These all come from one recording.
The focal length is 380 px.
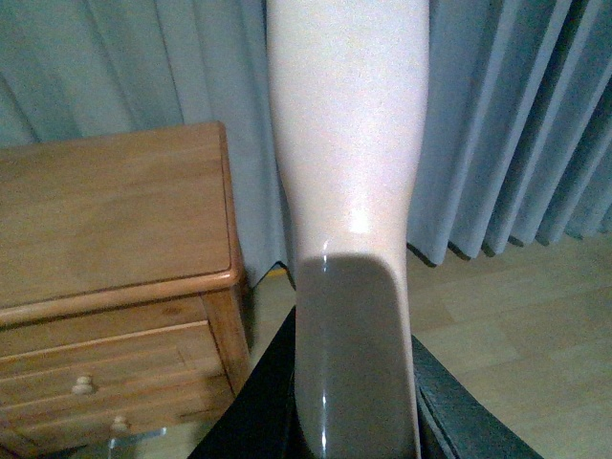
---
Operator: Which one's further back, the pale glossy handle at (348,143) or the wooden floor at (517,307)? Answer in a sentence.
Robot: Comparing how far the pale glossy handle at (348,143) and the wooden floor at (517,307) are from the camera, the farther is the wooden floor.
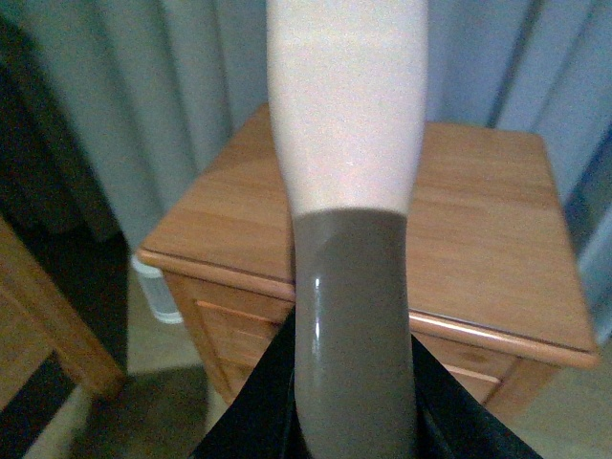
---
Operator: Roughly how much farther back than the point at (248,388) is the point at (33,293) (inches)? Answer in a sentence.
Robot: Compared with the point at (248,388), the point at (33,293) is farther from the lens by 15.7 in.
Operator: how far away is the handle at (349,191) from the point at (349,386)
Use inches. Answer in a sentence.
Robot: As the crow flies, the point at (349,386) to the handle at (349,191) is 1.5 in.
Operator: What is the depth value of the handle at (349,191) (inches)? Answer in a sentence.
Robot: The distance from the camera to the handle at (349,191) is 3.1 in.
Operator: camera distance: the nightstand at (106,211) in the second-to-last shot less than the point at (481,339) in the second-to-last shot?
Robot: yes
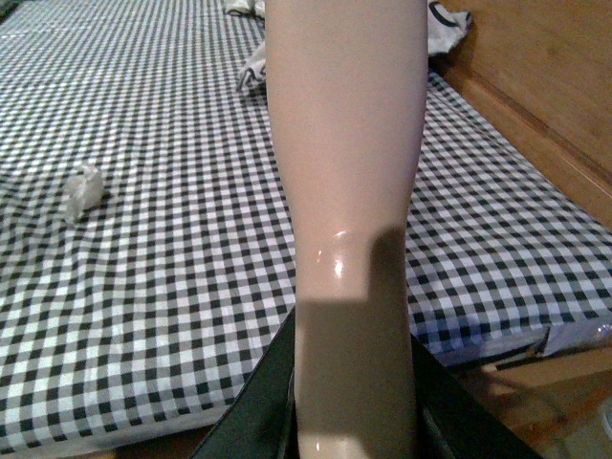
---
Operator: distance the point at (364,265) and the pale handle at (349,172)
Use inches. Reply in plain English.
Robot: Straight-line distance, the point at (364,265) to the pale handle at (349,172): 0.8 in.
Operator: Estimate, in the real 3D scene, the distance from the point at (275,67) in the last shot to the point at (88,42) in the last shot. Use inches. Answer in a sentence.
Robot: Taking depth into account, the point at (275,67) in the last shot and the point at (88,42) in the last shot are 38.7 in apart.
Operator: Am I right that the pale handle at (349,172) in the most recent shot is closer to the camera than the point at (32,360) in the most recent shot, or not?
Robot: yes
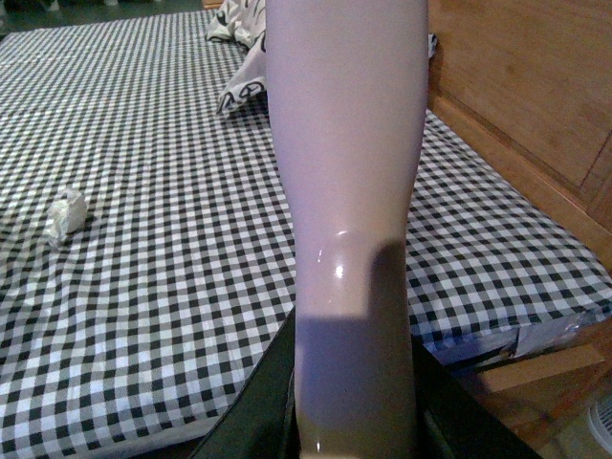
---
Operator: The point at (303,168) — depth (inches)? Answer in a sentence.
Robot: From the look of it, the point at (303,168) is 3.4 in from the camera.
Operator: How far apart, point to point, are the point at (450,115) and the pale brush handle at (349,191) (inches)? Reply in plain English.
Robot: Straight-line distance, the point at (450,115) to the pale brush handle at (349,191): 27.8 in.
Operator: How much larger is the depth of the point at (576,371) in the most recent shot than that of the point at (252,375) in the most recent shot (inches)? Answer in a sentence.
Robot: The point at (576,371) in the most recent shot is more remote from the camera than the point at (252,375) in the most recent shot by 17.0 in.
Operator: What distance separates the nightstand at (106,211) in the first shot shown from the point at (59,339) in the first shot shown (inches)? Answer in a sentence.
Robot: Measured in 3D, the distance from the nightstand at (106,211) in the first shot shown to the point at (59,339) in the first shot shown is 7.1 in.
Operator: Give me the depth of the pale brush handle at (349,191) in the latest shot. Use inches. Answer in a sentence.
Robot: Relative to the camera, the pale brush handle at (349,191) in the latest shot sits at a depth of 3.1 in.
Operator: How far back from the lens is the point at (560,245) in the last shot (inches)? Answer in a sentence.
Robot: The distance between the lens and the point at (560,245) in the last shot is 18.6 in.
